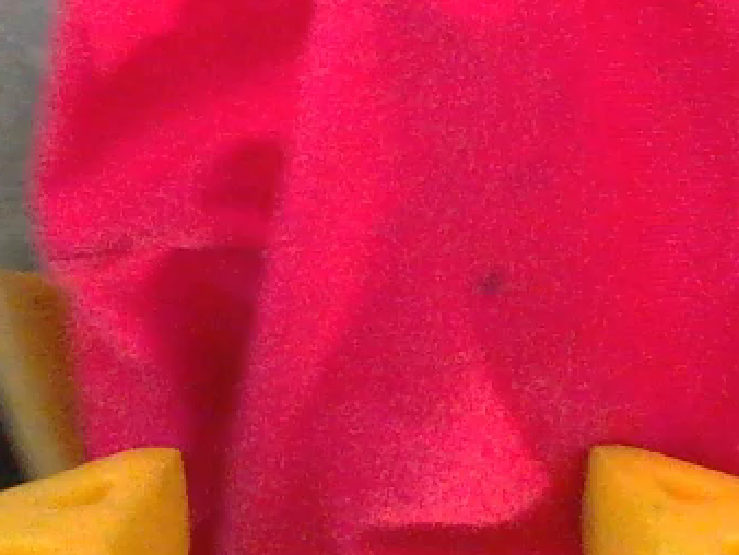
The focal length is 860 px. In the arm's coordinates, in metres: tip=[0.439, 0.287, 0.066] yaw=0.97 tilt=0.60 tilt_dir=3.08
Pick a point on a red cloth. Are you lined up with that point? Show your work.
Red cloth: pixel (554, 79)
Spot straight below the gripper: (400, 471)
Error right in the image: about 0.017 m
Error up in the image: about 0.046 m
Image right, in the arm's axes = (cos(yaw), sin(yaw)) = (cos(0.97), sin(0.97)) = (0.565, 0.825)
Image up, in the arm's axes = (-sin(yaw), cos(yaw)) = (-0.825, 0.565)
Move = error right * image right + error up * image up = 0.017 * (0.565, 0.825) + 0.046 * (-0.825, 0.565) = (-0.028, 0.040) m
Target = tip + move = (0.439, 0.287) + (-0.028, 0.040) = (0.411, 0.327) m
Length of the move = sqrt((-0.028)^2 + 0.040^2) = 0.049 m
Lined up (within 0.02 m)? 0.049 >= 0.02, so no
